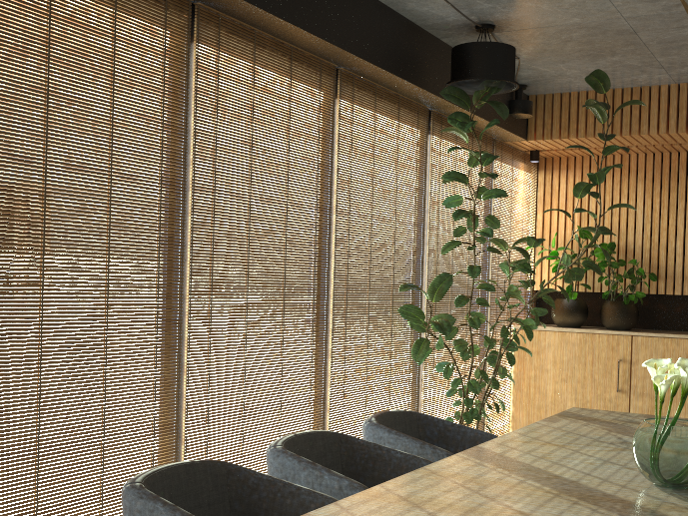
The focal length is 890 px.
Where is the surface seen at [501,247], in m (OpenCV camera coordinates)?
(1.43, -0.10, 8.03)

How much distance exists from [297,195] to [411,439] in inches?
68.8

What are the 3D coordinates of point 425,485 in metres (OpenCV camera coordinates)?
(0.30, 0.83, 3.19)

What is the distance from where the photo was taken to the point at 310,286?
18.3ft

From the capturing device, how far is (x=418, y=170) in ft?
22.8

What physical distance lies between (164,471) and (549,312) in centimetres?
701

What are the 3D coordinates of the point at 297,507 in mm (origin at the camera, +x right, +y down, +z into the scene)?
(-182, 965, 3387)

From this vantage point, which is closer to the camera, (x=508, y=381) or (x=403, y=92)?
(x=403, y=92)

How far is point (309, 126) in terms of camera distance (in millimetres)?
5553

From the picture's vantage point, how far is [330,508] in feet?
9.25

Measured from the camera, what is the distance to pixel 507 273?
8.15 metres

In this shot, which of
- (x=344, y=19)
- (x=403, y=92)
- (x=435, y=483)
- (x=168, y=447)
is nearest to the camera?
(x=435, y=483)

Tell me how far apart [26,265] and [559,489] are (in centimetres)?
230

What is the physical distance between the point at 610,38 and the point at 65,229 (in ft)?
14.4

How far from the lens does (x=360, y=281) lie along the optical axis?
617 cm

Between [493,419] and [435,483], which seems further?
[493,419]

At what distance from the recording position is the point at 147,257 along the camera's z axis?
4.29 meters

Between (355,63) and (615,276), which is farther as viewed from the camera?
(615,276)

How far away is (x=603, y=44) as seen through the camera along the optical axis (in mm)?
6666

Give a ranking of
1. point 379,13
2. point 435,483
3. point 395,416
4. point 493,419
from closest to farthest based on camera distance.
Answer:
point 435,483 → point 395,416 → point 379,13 → point 493,419

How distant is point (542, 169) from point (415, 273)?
3.08 m

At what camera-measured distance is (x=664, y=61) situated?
7.09m

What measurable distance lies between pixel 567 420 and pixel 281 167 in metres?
2.21
